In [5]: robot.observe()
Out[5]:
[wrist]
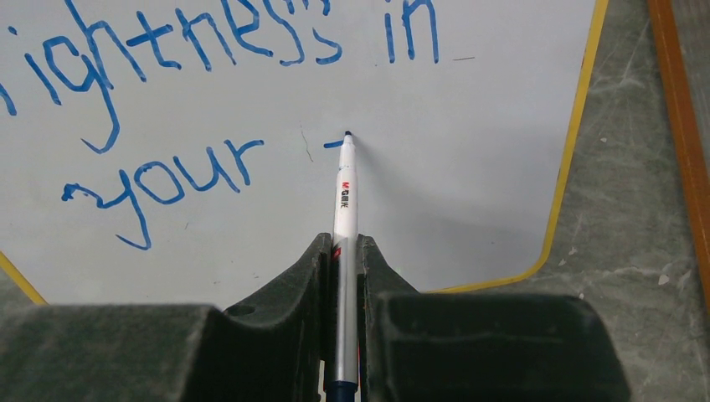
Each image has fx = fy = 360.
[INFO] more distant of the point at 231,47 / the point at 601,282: the point at 601,282
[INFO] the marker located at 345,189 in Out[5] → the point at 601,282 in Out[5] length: 26.7 cm
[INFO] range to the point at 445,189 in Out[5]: 22.3 cm
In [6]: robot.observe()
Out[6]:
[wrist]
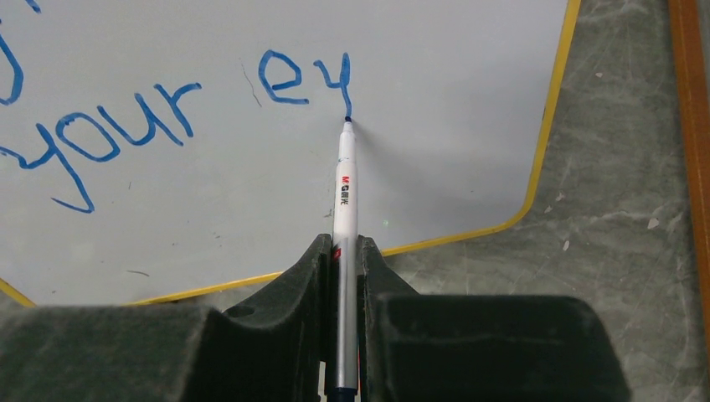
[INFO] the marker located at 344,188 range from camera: 15.8 cm
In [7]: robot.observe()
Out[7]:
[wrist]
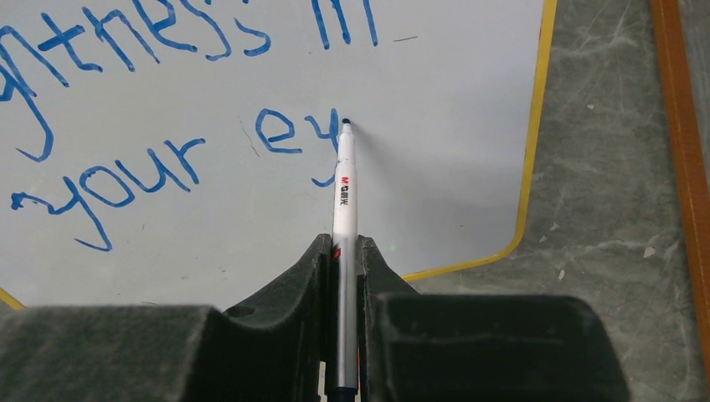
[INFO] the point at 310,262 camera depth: 11.4 cm
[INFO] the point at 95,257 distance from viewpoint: 22.3 cm
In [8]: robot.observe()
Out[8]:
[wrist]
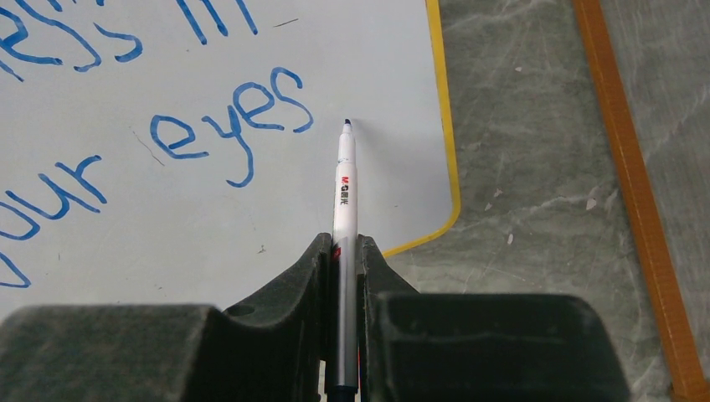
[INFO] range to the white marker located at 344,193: 15.7 cm
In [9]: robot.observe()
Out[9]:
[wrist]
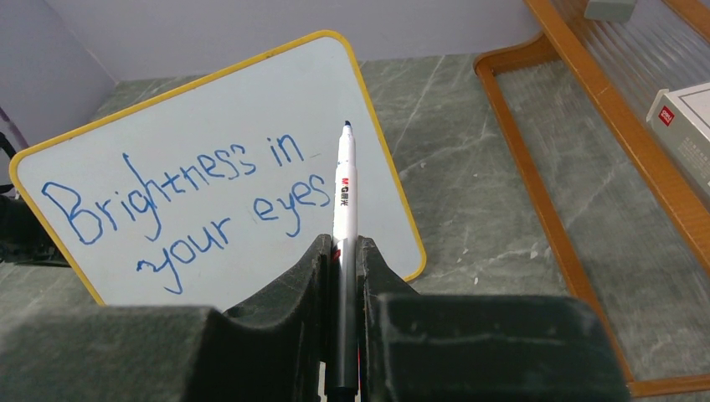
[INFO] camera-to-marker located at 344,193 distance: 15.7 cm
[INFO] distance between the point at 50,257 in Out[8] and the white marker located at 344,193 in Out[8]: 17.9 cm
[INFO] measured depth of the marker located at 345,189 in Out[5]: 16.0 cm
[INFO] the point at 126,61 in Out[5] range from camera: 16.4 cm
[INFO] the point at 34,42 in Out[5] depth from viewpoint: 15.6 cm
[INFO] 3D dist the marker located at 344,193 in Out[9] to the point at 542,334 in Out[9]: 12.8 cm
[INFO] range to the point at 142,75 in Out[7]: 16.2 cm
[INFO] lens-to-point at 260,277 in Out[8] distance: 25.4 cm
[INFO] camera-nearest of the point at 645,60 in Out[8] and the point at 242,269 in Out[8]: the point at 242,269 in Out[8]
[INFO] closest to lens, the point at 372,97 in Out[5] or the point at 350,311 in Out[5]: the point at 350,311 in Out[5]
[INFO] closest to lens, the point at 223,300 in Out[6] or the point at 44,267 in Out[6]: the point at 44,267 in Out[6]
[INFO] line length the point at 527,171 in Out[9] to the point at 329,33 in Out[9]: 29.7 cm
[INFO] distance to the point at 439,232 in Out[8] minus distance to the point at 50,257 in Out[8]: 6.8 cm
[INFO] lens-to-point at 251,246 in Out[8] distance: 23.5 cm
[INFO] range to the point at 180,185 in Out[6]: 19.9 cm
